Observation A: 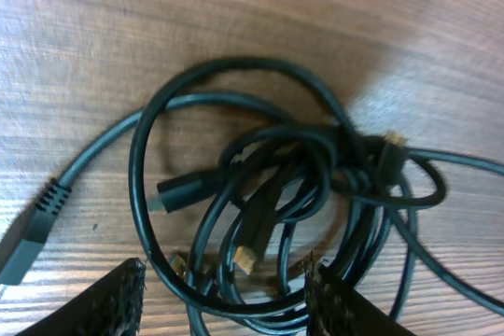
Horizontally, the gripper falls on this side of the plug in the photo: right
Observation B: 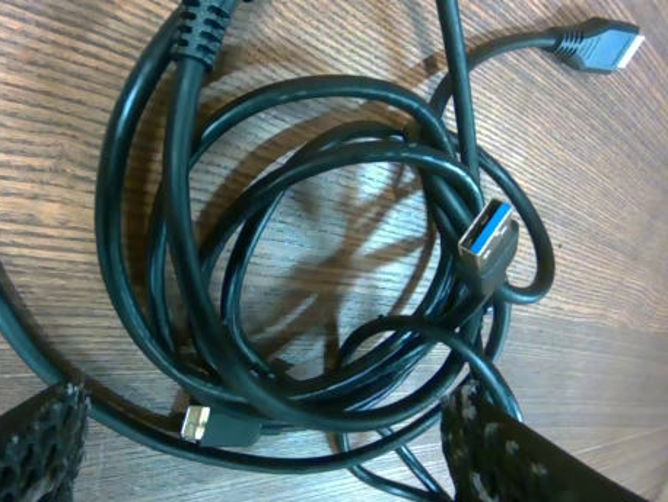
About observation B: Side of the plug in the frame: right.
